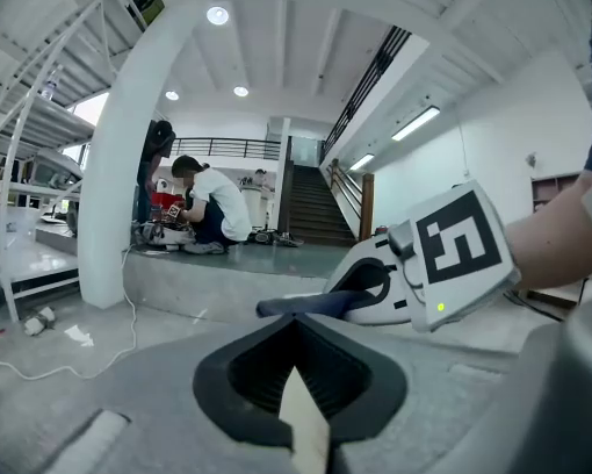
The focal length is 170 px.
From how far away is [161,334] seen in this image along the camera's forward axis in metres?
0.65

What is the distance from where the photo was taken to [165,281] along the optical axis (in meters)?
0.82

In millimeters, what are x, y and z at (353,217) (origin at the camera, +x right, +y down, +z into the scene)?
(1132, -374, 3336)

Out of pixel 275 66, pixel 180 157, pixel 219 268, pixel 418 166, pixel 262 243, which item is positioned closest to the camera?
pixel 219 268

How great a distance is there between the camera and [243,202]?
1.23 meters

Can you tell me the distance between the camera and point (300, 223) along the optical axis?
3.21 metres

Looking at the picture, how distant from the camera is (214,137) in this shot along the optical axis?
619.1 cm

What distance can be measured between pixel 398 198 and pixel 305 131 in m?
4.76

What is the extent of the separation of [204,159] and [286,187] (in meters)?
5.61

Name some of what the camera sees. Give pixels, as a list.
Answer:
- cloth (307, 307)

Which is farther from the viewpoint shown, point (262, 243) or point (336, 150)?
point (336, 150)

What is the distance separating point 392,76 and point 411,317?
10.376ft

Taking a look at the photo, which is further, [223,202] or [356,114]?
[356,114]

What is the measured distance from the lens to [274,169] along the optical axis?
649.9 cm

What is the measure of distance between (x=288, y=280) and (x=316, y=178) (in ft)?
16.73

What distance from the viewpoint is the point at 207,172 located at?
107.0 cm

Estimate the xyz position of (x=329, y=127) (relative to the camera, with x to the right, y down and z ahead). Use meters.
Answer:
(1.340, -4.446, 6.284)

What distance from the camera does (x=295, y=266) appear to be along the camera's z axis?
109.0 centimetres
